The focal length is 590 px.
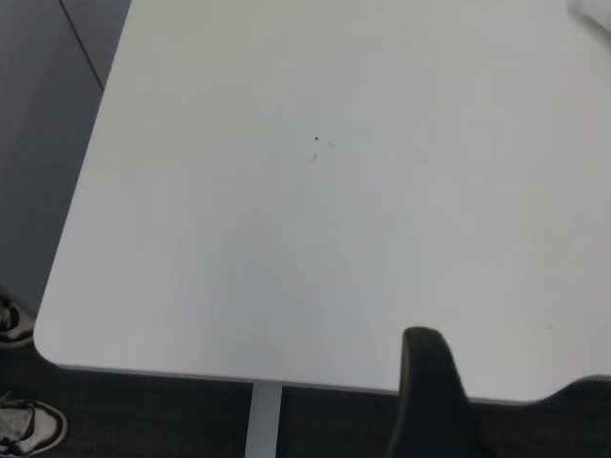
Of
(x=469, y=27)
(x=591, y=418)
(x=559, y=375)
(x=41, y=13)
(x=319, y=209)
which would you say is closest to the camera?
(x=559, y=375)

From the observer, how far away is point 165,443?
1410 millimetres

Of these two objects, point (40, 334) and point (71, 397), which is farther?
point (71, 397)

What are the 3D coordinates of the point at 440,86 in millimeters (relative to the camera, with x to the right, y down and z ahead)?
(136, -144, 598)

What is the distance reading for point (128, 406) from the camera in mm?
1452

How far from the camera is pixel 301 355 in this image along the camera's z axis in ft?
1.570

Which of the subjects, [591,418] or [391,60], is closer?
[391,60]

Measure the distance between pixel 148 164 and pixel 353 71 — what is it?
0.227m

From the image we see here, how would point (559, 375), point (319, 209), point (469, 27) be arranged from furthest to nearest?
point (469, 27)
point (319, 209)
point (559, 375)

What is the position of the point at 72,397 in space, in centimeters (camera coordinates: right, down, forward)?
(-57.2, 41.7, 146.5)

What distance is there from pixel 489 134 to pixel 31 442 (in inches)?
50.66

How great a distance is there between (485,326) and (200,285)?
0.793 ft

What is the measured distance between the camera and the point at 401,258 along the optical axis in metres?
0.514

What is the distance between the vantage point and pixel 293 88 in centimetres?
60.2

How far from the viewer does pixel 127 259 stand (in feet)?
1.711

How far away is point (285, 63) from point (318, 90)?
0.049 m

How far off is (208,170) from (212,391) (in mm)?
1019

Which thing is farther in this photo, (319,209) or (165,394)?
(165,394)

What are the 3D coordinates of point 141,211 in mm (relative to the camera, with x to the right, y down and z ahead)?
(-150, -16, 543)

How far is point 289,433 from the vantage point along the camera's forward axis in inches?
55.31

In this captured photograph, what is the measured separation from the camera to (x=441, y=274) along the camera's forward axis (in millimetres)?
507

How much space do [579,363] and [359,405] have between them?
101.6 centimetres

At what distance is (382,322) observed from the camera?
48.9cm
